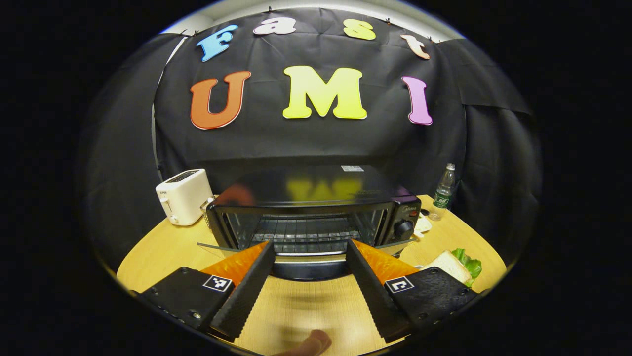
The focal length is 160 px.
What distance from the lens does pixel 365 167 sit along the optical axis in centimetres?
38.7

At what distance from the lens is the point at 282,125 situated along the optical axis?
57.5cm

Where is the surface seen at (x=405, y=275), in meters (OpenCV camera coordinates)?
(0.060, 0.069, 0.072)

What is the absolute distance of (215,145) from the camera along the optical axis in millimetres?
570

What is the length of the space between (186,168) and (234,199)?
24.72 inches

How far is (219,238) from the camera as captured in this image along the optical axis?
0.719 ft

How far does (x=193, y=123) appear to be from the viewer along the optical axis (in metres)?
0.523

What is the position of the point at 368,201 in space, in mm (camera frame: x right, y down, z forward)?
(77, 33, 209)

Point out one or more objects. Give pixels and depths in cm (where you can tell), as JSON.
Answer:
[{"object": "water bottle", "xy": [443, 193]}, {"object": "white toaster", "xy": [182, 195], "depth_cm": 36.0}, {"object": "black electric oven", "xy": [316, 190], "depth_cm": 25.2}]

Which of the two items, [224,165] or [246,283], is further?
[224,165]

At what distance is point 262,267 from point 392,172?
70.1 centimetres

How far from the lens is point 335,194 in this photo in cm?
23.4

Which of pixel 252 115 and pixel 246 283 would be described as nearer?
pixel 246 283

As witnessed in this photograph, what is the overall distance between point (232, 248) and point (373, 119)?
0.687 meters

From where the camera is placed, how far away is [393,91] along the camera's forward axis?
0.535m

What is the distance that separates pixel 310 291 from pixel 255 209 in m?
0.215

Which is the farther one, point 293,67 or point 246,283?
point 293,67

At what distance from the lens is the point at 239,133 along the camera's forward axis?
1.861 ft
